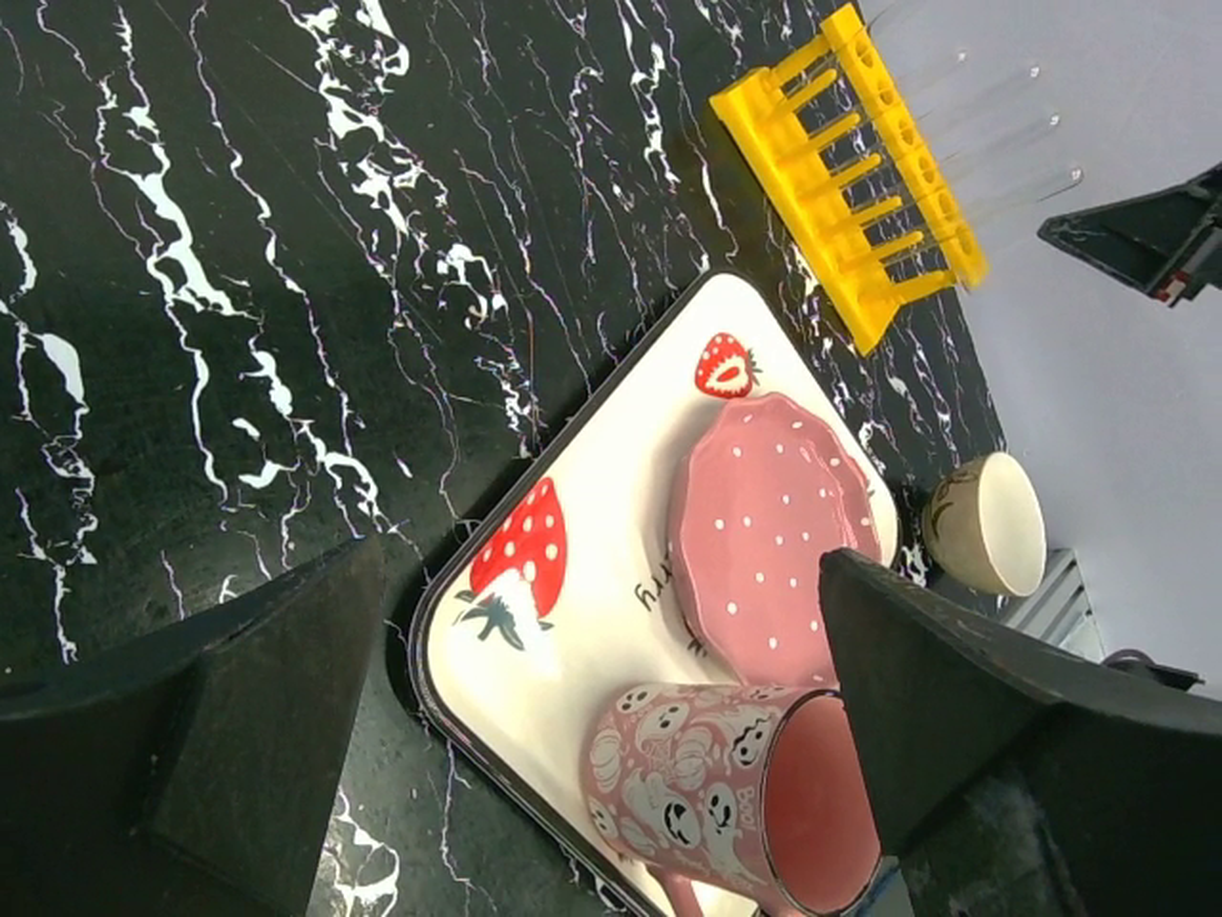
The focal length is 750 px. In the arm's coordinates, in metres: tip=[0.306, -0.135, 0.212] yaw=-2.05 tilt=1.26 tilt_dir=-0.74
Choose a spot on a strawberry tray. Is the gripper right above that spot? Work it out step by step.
Strawberry tray: at (554, 612)
Where the gripper would land: (296, 624)
Error right in the picture ~ 0.125 m
Error up in the picture ~ 0.014 m
Picture right, in the arm's axes = (cos(yaw), sin(yaw)) = (cos(-2.05), sin(-2.05)) = (-0.461, -0.887)
Picture up, in the arm's axes = (-sin(yaw), cos(yaw)) = (0.887, -0.461)
Move = error right * picture right + error up * picture up = 0.125 * (-0.461, -0.887) + 0.014 * (0.887, -0.461) = (-0.045, -0.117) m
Target = tip + move = (0.306, -0.135) + (-0.045, -0.117) = (0.261, -0.252) m
Distance to move = sqrt((-0.045)**2 + (-0.117)**2) = 0.125 m
Lined up (within 0.02 m)? 0.125 >= 0.02, so no
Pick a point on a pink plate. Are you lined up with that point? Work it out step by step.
Pink plate: at (770, 491)
Where the gripper would land: (296, 624)
Error right in the picture ~ 0.284 m
Error up in the picture ~ 0.102 m
Picture right, in the arm's axes = (cos(yaw), sin(yaw)) = (cos(-2.05), sin(-2.05)) = (-0.461, -0.887)
Picture up, in the arm's axes = (-sin(yaw), cos(yaw)) = (0.887, -0.461)
Move = error right * picture right + error up * picture up = 0.284 * (-0.461, -0.887) + 0.102 * (0.887, -0.461) = (-0.040, -0.299) m
Target = tip + move = (0.306, -0.135) + (-0.040, -0.299) = (0.266, -0.434) m
Distance to move = sqrt((-0.040)**2 + (-0.299)**2) = 0.302 m
Lined up (within 0.02 m)? 0.302 >= 0.02, so no
